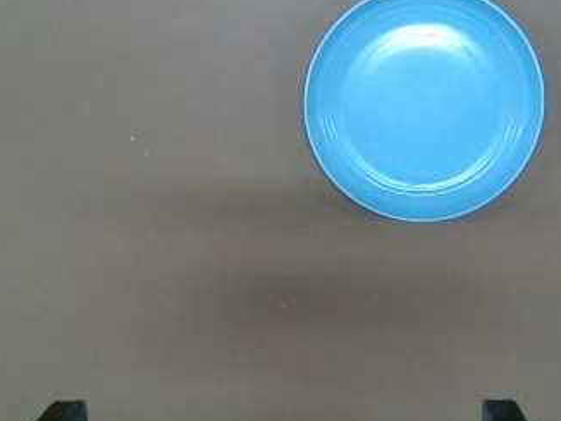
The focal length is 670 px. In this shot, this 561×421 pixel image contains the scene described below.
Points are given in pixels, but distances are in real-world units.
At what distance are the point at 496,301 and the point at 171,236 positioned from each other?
29.9 centimetres

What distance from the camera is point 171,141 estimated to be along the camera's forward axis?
59.1 centimetres

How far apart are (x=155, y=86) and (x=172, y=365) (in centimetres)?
25.9

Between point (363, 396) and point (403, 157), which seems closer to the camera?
point (403, 157)

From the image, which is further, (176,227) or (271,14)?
(176,227)

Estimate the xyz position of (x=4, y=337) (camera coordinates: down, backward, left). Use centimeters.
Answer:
(11.9, -65.4, 25.8)

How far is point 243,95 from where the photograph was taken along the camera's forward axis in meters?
0.574

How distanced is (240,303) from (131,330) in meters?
0.106

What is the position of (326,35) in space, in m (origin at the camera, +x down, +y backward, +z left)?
(-0.148, -0.554, -0.039)

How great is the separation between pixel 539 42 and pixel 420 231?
0.626 feet

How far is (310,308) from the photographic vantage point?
0.615m

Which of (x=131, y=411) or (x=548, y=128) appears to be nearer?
(x=548, y=128)

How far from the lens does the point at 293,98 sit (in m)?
0.570

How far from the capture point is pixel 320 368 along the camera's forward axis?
62.8 cm

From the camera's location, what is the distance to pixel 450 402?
62.3cm

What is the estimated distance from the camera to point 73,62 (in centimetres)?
58.4

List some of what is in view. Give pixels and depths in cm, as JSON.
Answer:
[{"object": "blue plate", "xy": [424, 102], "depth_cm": 55.4}]

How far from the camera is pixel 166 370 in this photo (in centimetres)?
64.4
